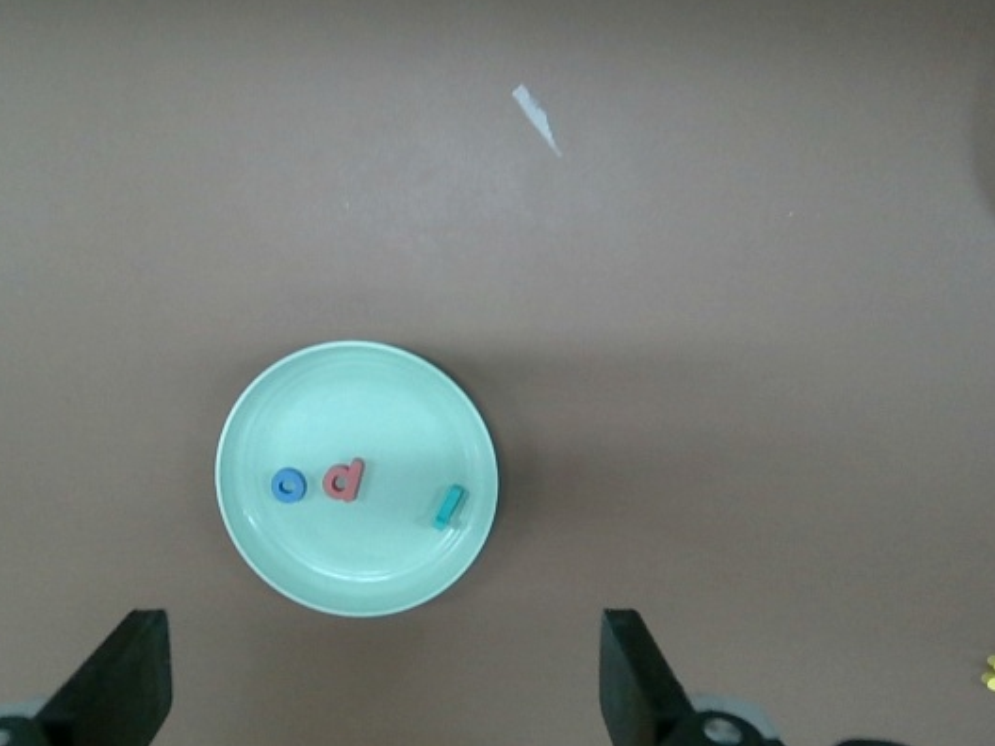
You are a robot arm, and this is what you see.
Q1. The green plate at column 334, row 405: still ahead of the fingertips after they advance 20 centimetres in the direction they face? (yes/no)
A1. yes

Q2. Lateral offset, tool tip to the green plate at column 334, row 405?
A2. Close to 61 millimetres to the left.

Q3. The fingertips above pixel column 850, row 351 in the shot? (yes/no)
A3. No.

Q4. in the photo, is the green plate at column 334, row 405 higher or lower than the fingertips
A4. In the photo, the green plate at column 334, row 405 appears higher than the fingertips.

